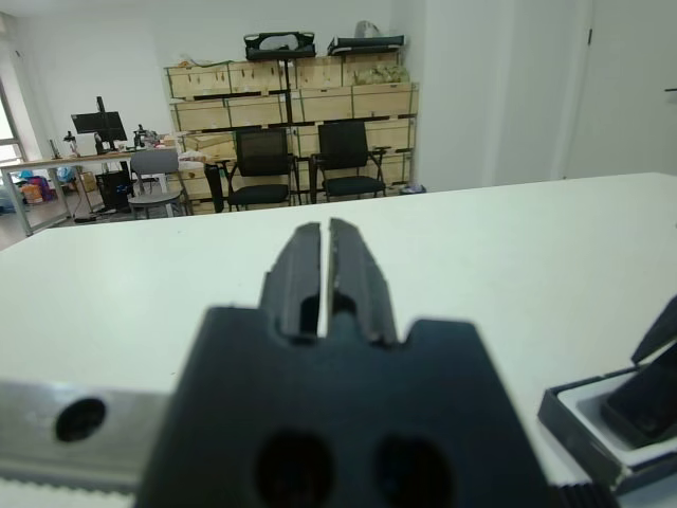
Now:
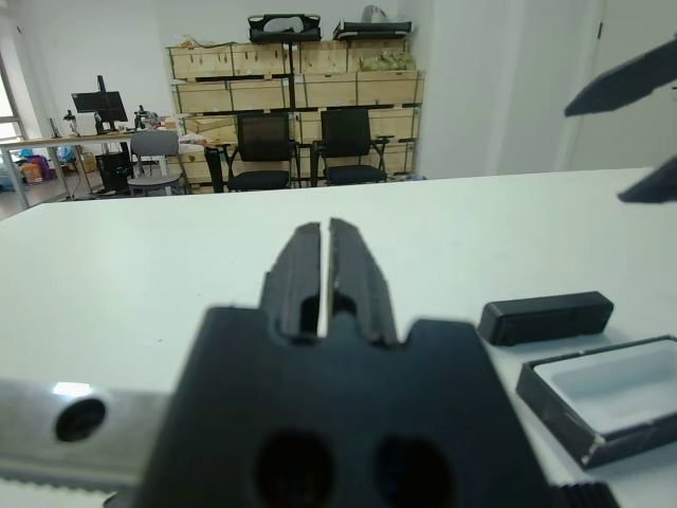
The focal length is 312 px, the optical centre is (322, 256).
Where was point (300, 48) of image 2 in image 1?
[296, 64]
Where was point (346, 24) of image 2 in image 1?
[340, 40]
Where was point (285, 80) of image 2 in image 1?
[281, 96]
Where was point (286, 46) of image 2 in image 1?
[281, 62]
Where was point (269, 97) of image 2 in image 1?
[266, 113]
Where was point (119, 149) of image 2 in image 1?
[118, 168]
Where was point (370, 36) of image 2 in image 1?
[364, 50]
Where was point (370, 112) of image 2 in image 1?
[367, 124]
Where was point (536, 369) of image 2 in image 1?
[560, 397]
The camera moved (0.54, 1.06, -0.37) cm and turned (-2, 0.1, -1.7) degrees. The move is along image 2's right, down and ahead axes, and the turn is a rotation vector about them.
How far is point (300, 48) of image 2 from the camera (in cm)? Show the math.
In image 1: (296, 64)
Lens distortion: small
Without the rotation = (296, 64) rotated by (2, -0.1, 1.7) degrees = (301, 48)
Parallax in x = 301 - 300 = 1 px, too small to triangulate
Depth ~ 264.4 cm
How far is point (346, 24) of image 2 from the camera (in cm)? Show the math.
In image 1: (340, 40)
Lens distortion: small
Without the rotation = (340, 40) rotated by (2, -0.1, 1.7) degrees = (347, 24)
Parallax in x = 347 - 346 = 1 px, too small to triangulate
Depth ~ 255.3 cm
